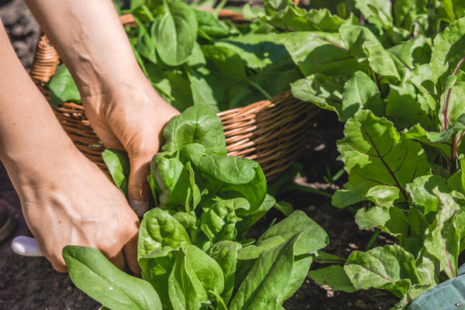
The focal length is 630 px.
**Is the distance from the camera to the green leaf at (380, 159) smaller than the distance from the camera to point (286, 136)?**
yes

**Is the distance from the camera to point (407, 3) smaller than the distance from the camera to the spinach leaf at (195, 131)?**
no

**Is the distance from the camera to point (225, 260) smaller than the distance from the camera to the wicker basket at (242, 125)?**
yes

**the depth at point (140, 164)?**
Somewhere near 68.0 cm.

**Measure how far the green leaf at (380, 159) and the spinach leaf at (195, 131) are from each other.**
My estimate is 20.0 cm.

